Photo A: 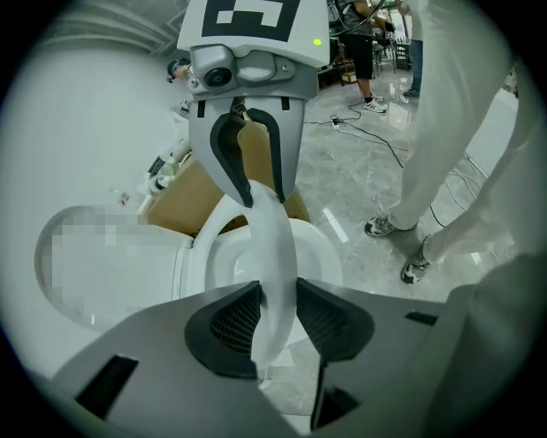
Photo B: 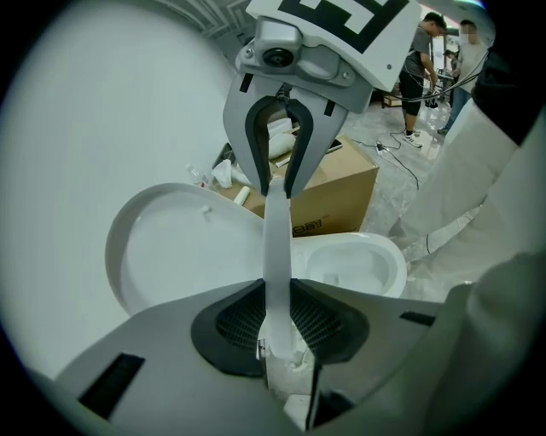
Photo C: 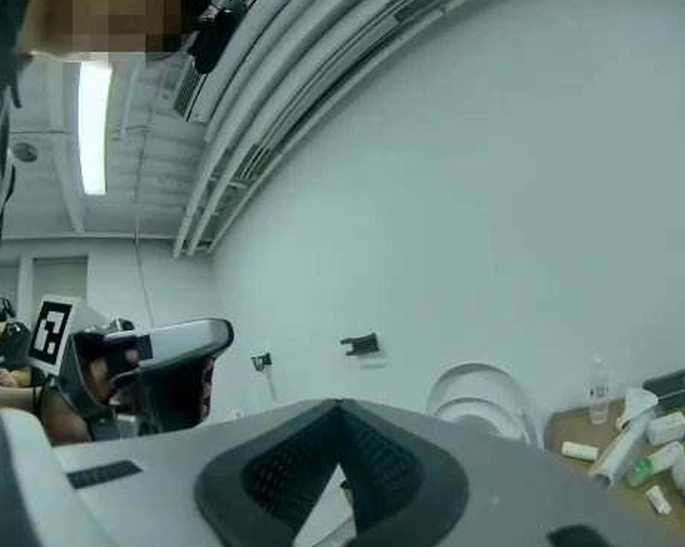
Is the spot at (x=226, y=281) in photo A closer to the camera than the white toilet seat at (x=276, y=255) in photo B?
No
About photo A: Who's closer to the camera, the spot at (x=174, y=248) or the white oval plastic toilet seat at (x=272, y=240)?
white oval plastic toilet seat at (x=272, y=240)
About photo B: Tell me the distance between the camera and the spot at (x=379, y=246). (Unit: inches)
17.1
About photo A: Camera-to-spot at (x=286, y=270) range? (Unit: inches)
4.1
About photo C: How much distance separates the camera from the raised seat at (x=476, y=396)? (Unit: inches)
22.1
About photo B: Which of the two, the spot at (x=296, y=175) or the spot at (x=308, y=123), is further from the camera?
spot at (x=296, y=175)
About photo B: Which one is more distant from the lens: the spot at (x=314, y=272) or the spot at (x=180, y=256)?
spot at (x=314, y=272)
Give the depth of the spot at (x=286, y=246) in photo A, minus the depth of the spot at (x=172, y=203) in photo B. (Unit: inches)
-5.5
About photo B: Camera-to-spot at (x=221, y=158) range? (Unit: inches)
28.9
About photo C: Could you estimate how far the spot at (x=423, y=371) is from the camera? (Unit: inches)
36.5
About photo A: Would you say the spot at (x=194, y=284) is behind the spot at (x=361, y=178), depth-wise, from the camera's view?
No
